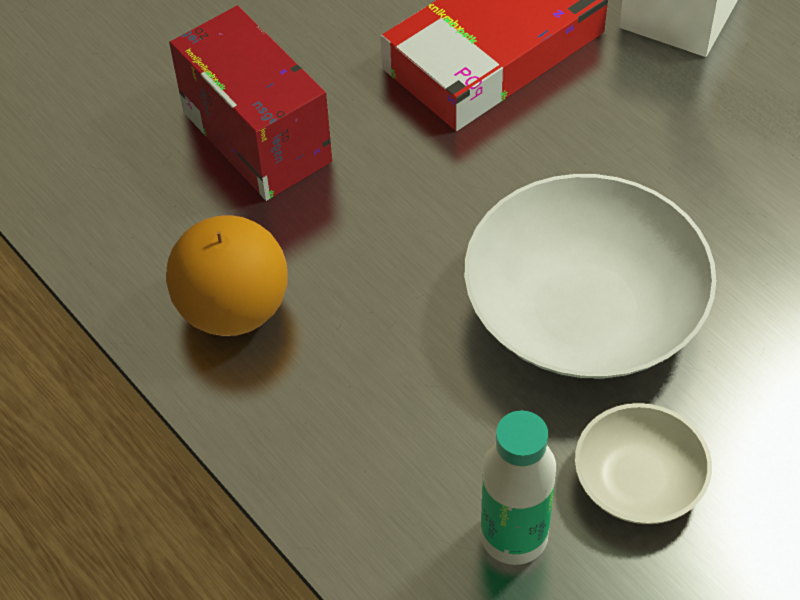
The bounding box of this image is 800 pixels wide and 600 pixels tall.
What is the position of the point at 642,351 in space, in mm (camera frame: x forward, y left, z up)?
(1083, -167, -35)

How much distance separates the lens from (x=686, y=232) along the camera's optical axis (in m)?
1.11

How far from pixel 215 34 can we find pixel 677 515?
492 millimetres

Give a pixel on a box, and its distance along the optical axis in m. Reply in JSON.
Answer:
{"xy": [252, 101], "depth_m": 1.136}

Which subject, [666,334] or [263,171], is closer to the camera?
[666,334]

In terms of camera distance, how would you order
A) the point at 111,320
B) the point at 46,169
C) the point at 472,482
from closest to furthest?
the point at 472,482
the point at 111,320
the point at 46,169

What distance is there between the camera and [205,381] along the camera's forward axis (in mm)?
1092

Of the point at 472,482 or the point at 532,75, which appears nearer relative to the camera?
the point at 472,482

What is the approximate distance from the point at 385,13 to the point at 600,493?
1.553 ft

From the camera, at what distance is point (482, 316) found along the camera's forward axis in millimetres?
1062

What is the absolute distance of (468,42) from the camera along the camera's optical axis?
1220 mm

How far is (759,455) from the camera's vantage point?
1.05 m

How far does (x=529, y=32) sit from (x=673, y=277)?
24.1 cm

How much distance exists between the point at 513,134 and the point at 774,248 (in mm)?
217

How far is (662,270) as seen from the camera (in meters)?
1.12

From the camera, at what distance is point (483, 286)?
1.10 metres

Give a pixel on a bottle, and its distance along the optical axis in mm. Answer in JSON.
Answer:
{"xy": [517, 490], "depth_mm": 930}

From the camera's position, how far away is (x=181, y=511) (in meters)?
2.08

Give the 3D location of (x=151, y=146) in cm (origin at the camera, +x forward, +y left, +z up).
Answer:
(121.8, 19.2, 11.9)
